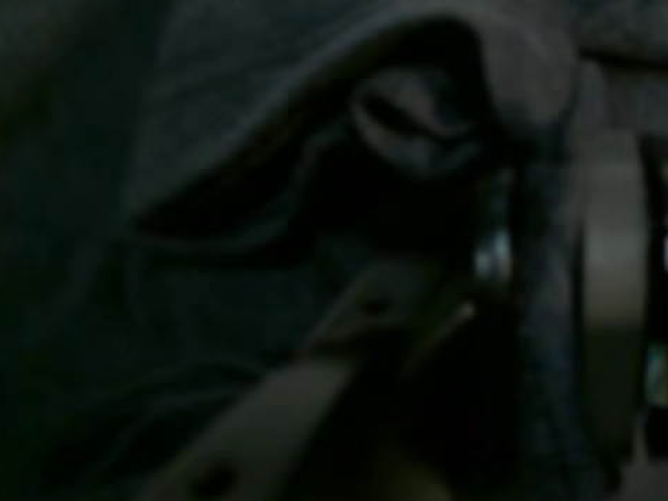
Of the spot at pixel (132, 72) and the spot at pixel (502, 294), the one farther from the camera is the spot at pixel (132, 72).
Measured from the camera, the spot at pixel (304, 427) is 7.4 cm away.
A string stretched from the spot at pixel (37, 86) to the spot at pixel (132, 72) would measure 1.8 cm.
